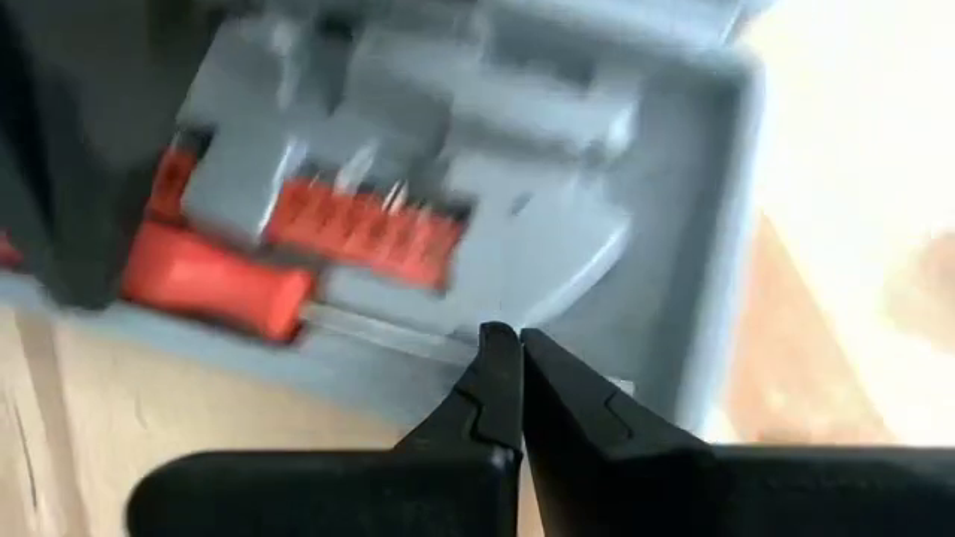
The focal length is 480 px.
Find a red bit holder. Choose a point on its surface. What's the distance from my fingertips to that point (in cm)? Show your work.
Where the fingertips would meet: at (523, 350), depth ≈ 10.9 cm
Red bit holder: at (360, 224), depth ≈ 12.9 cm
Forward = object depth - fingertip depth = 12.9 - 10.9 = 2.0 cm
Right of the fingertips ≈ -4.2 cm
Down from the fingertips ≈ -3.0 cm
Straight-line distance = √(forward² + right² + down²) = √(2.0² + (-4.2)² + (-3.0)²) = 5.5 cm
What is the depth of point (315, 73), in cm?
13.9
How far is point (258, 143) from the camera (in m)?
0.132
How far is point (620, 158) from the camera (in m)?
0.141
